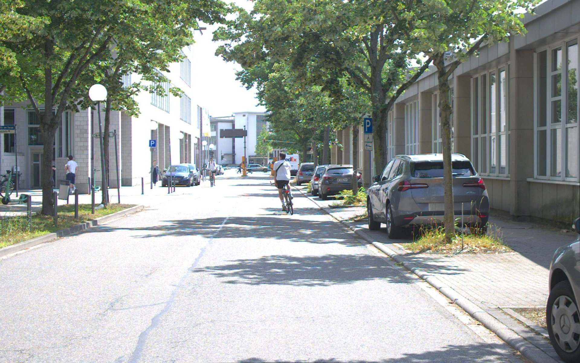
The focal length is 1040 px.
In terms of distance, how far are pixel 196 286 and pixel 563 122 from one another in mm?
13509

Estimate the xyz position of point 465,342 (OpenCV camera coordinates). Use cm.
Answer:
(151, 139, 880)

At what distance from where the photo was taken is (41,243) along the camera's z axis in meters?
19.4

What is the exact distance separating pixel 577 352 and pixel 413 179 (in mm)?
12260

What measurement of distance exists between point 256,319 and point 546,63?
16.7m

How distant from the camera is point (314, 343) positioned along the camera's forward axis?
8739 millimetres

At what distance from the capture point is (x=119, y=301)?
1122cm

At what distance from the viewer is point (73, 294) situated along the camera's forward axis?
11897 mm

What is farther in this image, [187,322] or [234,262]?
[234,262]

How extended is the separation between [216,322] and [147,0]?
16.0 metres

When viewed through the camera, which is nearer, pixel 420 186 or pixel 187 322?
pixel 187 322

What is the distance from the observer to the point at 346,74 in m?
30.0

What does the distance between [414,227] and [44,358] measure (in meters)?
12.9

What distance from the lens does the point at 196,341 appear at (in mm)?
8832

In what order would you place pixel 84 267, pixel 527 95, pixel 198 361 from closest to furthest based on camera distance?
pixel 198 361
pixel 84 267
pixel 527 95

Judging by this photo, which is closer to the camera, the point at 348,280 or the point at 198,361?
the point at 198,361

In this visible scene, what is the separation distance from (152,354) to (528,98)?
18376mm

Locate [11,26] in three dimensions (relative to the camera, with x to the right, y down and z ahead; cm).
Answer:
(-510, -276, 1906)

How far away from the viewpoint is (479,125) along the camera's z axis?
107 feet

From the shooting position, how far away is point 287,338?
29.3 ft

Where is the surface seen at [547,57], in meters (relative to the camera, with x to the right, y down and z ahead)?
(6.21, -2.86, 24.81)

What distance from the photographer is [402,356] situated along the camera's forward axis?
8214mm

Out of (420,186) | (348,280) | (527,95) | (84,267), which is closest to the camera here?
(348,280)
